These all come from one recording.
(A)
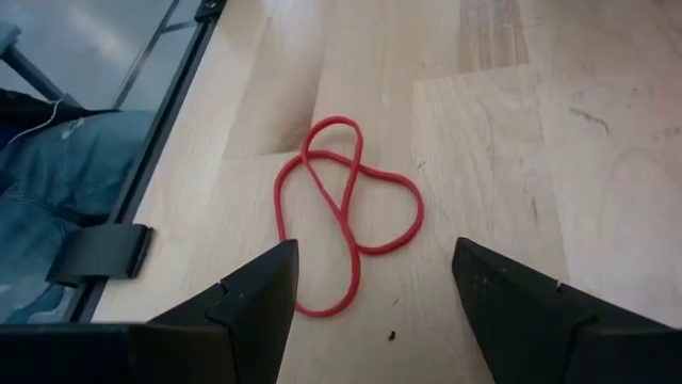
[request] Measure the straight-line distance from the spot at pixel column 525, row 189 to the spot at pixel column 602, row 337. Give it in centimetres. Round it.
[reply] 7 cm or so.
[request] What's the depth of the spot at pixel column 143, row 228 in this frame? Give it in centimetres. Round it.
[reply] I'd say 16 cm.
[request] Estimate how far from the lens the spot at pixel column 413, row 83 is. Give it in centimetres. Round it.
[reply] Around 15 cm.
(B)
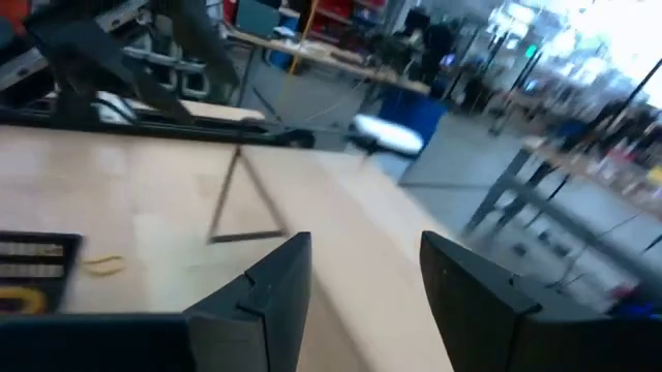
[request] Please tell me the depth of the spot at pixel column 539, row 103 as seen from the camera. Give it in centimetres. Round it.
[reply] The camera is 448 cm from the spot at pixel column 539, row 103.
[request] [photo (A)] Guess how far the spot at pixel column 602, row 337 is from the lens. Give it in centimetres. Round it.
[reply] 5 cm.
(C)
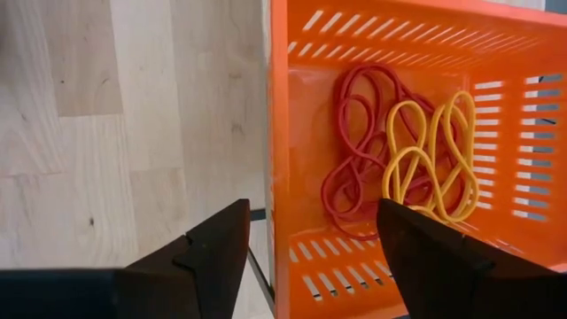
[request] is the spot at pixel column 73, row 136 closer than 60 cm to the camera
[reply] Yep
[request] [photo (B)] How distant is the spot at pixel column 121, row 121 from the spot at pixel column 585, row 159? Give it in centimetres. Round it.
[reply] About 260 cm, straight-line.
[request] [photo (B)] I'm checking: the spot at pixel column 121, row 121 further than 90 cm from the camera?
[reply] Nope
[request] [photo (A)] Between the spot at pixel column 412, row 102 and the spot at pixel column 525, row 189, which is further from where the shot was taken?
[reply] It would be the spot at pixel column 412, row 102.
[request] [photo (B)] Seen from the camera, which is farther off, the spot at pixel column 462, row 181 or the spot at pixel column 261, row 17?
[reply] The spot at pixel column 462, row 181, I'd say.
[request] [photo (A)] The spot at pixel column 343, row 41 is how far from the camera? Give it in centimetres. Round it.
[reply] 18 cm.
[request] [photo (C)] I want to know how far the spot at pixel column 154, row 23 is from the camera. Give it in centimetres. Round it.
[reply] Roughly 25 cm from the viewpoint.
